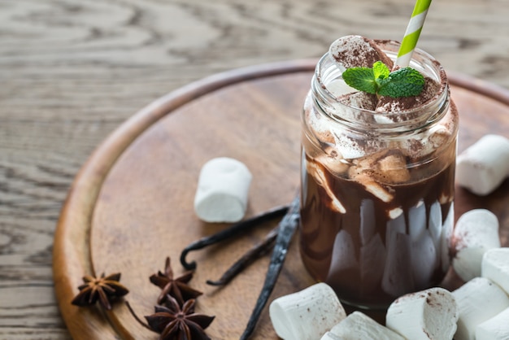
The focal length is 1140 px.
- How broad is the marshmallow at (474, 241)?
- around 23 mm
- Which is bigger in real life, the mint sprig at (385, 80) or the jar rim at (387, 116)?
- the jar rim
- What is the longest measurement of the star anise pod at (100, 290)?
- around 26 mm
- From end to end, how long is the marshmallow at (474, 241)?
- around 36 mm
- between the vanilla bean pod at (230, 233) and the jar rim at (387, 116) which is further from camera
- the vanilla bean pod
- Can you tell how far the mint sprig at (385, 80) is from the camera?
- around 498 mm
